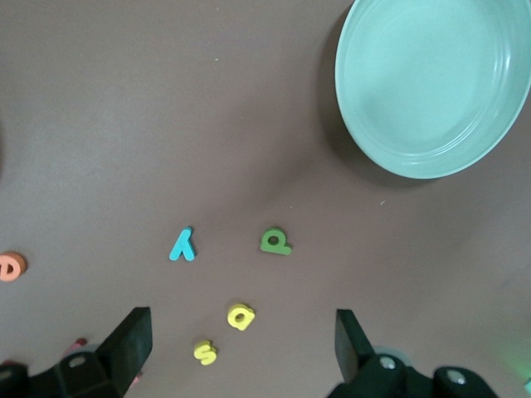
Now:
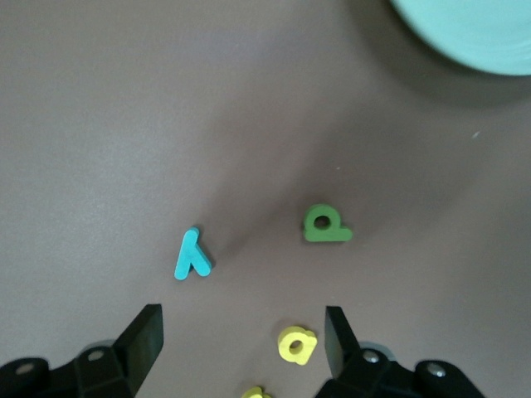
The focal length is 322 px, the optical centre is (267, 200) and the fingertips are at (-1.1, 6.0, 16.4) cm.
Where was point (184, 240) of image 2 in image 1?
[181, 235]
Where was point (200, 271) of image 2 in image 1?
[187, 257]
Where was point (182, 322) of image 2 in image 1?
[167, 288]
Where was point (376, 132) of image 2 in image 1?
[319, 188]
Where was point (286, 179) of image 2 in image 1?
[256, 208]
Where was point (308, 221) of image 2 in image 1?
[264, 238]
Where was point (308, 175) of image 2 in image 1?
[270, 208]
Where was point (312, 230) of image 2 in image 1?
[266, 244]
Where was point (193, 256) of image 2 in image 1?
[184, 246]
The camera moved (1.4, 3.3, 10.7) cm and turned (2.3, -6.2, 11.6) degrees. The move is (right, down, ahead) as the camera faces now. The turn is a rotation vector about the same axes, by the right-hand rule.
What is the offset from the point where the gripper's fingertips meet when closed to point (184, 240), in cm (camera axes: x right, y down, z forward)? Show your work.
Match in image 1: (181, 235)
Lens distortion: small
Without the rotation = (181, 235) rotated by (-2.3, 6.2, -11.6) degrees = (227, 260)
Disparity in x = 227 - 184 = 43 px
Pixels from centre = 227 - 267 = -40 px
Depth = (focal length × move right - pixels from centre × move ahead) / disparity = (322 × 1.4 - (-40) × 10.7) / 43 = (450.8 - (-428)) / 43 = 878.8 / 43 = 20.4 cm
Right of the camera = (x - centre x) × depth / focal length = (184 - 267) × 20.4 / 322 = -5.3 cm
Down from the camera = (y - centre y) × depth / focal length = (240 - 200) × 20.4 / 322 = 2.5 cm
Offset = (right, down, depth) - fingertips = (-5.3, 2.5, 20.4) - (-1.1, 6.0, 16.4) = (-4.2, -3.5, 4.0) cm
Between the fingers? no
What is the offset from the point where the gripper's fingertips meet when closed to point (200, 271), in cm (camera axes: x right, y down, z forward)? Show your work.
Match in image 1: (187, 257)
Lens distortion: small
Without the rotation = (187, 257) rotated by (-2.3, 6.2, -11.6) degrees = (237, 281)
Disparity in x = 237 - 200 = 37 px
Pixels from centre = 237 - 267 = -30 px
Depth = (focal length × move right - pixels from centre × move ahead) / disparity = (322 × 1.4 - (-30) × 10.7) / 37 = (450.8 - (-321)) / 37 = 771.8 / 37 = 20.9 cm
Right of the camera = (x - centre x) × depth / focal length = (200 - 267) × 20.9 / 322 = -4.3 cm
Down from the camera = (y - centre y) × depth / focal length = (271 - 200) × 20.9 / 322 = 4.6 cm
Offset = (right, down, depth) - fingertips = (-4.3, 4.6, 20.9) - (-1.1, 6.0, 16.4) = (-3.2, -1.4, 4.5) cm
Between the fingers? no
